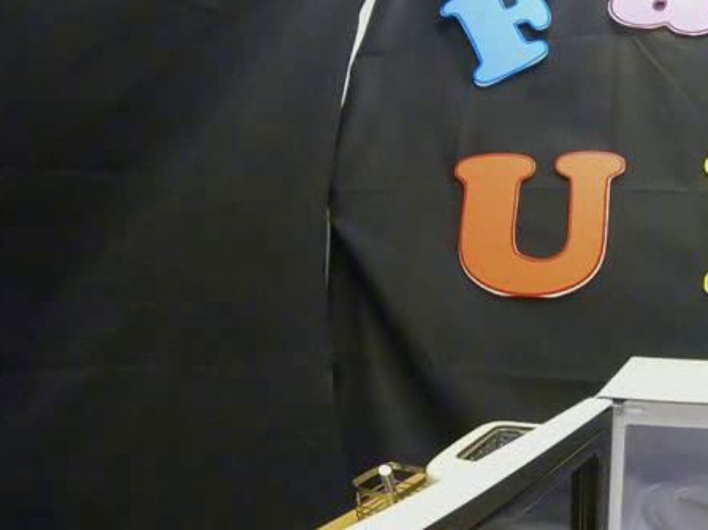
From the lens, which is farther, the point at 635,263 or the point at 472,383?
the point at 472,383

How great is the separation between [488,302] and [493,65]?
0.544 metres

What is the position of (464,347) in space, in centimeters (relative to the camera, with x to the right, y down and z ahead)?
(19.7, 16.7, 88.3)

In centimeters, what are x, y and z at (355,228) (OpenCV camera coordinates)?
(0.1, -8.0, 101.5)

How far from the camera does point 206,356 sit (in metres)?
0.861

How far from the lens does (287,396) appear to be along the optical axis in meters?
0.934

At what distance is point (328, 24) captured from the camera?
40.00 inches

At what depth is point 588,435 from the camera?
0.337 meters

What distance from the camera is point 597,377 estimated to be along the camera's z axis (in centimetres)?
74.0

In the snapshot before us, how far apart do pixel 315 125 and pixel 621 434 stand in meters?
0.861

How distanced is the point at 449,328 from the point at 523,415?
22.3cm

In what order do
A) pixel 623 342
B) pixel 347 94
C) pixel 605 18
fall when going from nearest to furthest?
pixel 623 342 < pixel 605 18 < pixel 347 94

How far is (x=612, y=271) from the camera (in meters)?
0.754

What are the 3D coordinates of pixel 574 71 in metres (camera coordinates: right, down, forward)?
(0.373, -0.432, 0.845)

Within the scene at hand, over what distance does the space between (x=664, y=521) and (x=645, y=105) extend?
0.776 m

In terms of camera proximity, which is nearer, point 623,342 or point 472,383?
point 623,342

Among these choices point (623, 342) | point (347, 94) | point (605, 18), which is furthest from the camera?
point (347, 94)

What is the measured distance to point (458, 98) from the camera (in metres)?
0.967

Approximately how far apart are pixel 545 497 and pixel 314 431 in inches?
28.63

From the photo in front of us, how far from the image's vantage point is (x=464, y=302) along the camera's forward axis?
89.0 centimetres

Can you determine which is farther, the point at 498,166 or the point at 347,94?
the point at 347,94

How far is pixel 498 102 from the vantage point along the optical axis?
0.922 metres

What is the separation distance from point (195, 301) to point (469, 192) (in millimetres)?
538
